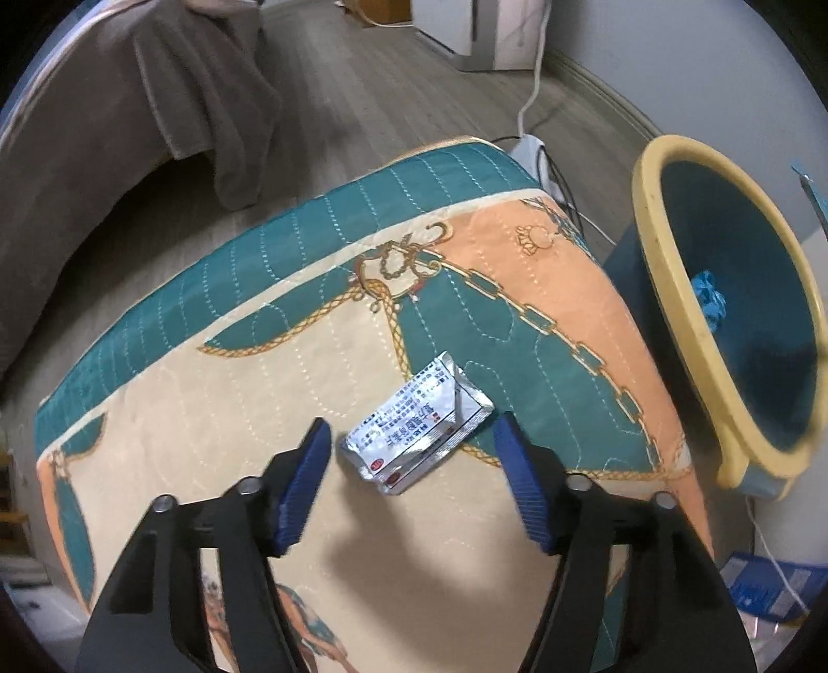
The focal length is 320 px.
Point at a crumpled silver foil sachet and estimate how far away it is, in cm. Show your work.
Location: (417, 425)
Endpoints: (361, 476), (471, 382)
Size in the image = √((471 − 361)² + (476 − 382)²) = 145 px
Physical size ≈ 5.7 cm
Depth = focal length × physical size ÷ size in the image = 320 × 5.7 ÷ 145 = 12.6 cm
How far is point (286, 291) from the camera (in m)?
0.141
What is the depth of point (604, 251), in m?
0.416
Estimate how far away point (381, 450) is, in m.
0.116
